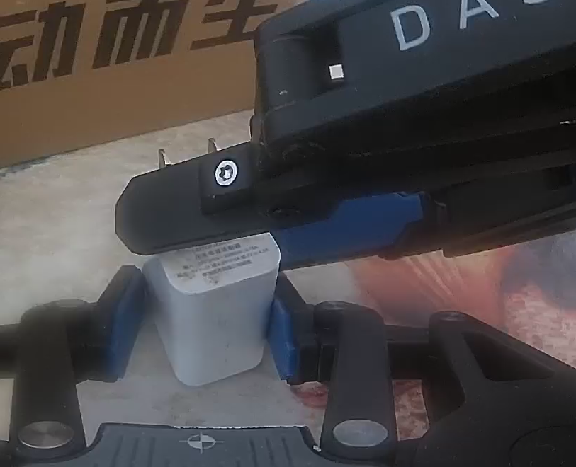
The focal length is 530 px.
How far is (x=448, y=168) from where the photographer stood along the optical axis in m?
0.080

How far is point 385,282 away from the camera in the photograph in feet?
0.596

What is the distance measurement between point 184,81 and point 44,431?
161 millimetres

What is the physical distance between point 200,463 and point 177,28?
15.6cm

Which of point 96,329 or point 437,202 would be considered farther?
point 437,202

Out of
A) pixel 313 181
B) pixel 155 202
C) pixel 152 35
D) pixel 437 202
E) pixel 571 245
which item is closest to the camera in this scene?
pixel 313 181

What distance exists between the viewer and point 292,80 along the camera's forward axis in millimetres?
67

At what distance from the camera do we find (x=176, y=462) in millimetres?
58

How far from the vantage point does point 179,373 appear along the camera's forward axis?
0.143m

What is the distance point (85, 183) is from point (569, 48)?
17.6 centimetres

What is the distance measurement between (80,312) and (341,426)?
6.2 centimetres

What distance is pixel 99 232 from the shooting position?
17.6cm

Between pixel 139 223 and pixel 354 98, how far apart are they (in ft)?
0.199

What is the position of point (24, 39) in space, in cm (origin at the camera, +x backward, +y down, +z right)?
(-14.8, -6.2, -8.4)

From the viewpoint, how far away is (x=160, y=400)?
14.4 cm

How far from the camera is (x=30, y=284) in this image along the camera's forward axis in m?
0.159

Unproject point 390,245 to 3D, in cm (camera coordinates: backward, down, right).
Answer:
(-13.9, 0.3, 2.7)

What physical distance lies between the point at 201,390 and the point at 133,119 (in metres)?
0.110

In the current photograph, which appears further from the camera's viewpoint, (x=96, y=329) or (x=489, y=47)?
(x=96, y=329)

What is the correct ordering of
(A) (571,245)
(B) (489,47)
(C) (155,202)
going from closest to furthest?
(B) (489,47) → (C) (155,202) → (A) (571,245)

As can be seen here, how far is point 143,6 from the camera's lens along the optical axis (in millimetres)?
161

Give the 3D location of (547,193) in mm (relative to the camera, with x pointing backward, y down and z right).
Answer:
(-119, -8, 64)
